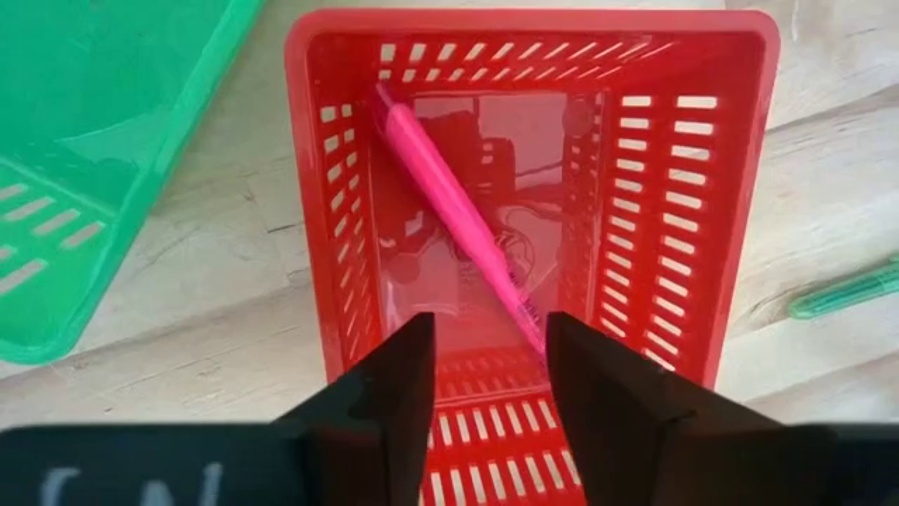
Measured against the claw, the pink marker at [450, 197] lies left.
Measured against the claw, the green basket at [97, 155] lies left.
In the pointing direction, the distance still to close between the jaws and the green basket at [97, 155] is 0.042 m.
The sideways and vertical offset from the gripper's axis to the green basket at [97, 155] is 0.118 m left and 0.038 m up.
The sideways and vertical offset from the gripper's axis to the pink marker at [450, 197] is 0.011 m left and 0.024 m up.
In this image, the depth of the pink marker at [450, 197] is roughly 0.145 m.
